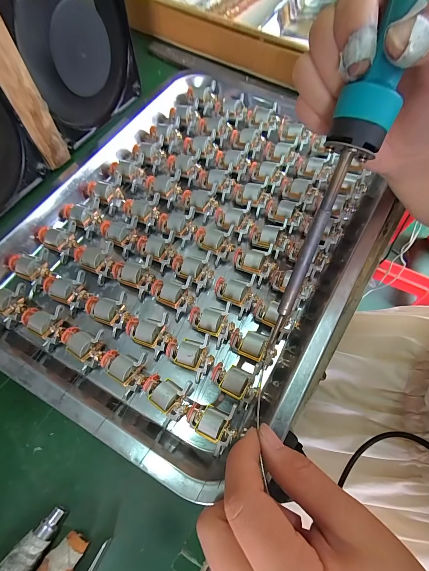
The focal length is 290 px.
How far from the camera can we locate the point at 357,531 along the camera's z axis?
10.4cm

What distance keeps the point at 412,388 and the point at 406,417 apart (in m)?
0.031

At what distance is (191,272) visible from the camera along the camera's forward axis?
0.221 meters

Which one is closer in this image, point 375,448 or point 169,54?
point 375,448

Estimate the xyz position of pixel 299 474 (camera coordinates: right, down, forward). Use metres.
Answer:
(0.040, 0.090, 0.122)

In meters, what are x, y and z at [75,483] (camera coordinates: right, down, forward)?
(-0.086, 0.124, 0.165)

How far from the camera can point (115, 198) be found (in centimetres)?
26.3

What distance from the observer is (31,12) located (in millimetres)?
251

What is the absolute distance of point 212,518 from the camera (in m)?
0.113

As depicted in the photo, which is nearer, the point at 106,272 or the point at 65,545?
the point at 65,545

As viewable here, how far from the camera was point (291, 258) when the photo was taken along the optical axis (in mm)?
235

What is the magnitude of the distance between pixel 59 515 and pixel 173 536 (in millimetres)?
66

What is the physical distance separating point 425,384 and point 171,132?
36.2cm

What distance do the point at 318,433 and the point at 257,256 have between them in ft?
0.835

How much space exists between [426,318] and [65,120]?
445mm

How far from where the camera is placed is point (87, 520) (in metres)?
0.154

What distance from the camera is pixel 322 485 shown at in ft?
0.389

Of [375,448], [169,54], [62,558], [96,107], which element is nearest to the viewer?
[62,558]

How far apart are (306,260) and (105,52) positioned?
11.43 inches

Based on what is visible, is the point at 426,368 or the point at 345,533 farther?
the point at 426,368

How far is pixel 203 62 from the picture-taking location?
0.375 m

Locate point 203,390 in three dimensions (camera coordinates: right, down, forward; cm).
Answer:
(-0.7, 7.6, 19.1)

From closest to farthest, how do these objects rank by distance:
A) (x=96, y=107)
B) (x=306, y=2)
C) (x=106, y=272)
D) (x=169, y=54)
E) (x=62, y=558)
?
(x=62, y=558) < (x=106, y=272) < (x=96, y=107) < (x=169, y=54) < (x=306, y=2)
